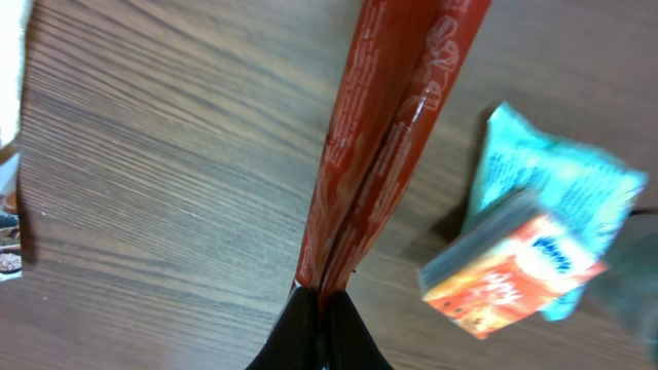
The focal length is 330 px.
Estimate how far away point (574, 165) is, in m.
0.156
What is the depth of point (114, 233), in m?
0.238
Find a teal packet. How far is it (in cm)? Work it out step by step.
Location: (586, 184)
Endpoints: (481, 163), (617, 230)
Span in the image = √((617 − 481)² + (230 − 163)²) = 152 px
Real span ≈ 7.3 cm
Depth = focal length × real span ÷ span in the image = 330 × 7.3 ÷ 152 = 15.8 cm
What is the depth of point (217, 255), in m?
0.236
